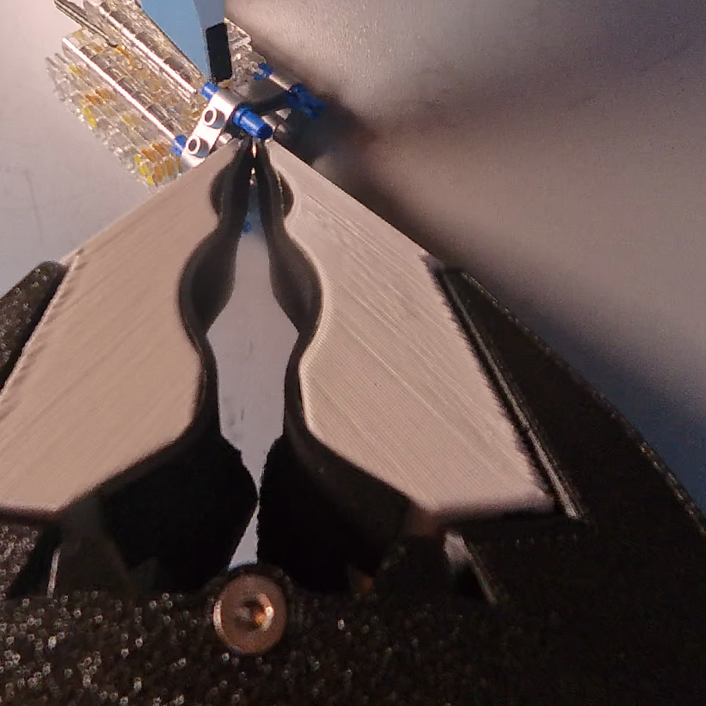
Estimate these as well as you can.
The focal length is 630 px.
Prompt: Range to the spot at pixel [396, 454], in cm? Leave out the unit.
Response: 7.5

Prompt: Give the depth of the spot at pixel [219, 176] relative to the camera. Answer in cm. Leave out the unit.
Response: 11.3

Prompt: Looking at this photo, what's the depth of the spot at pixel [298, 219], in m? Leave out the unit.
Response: 0.106

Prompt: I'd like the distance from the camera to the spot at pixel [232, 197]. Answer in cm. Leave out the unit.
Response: 11.5

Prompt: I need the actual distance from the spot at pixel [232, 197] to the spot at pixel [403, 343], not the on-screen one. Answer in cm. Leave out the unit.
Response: 4.9

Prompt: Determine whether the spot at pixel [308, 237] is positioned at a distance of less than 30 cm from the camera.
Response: yes

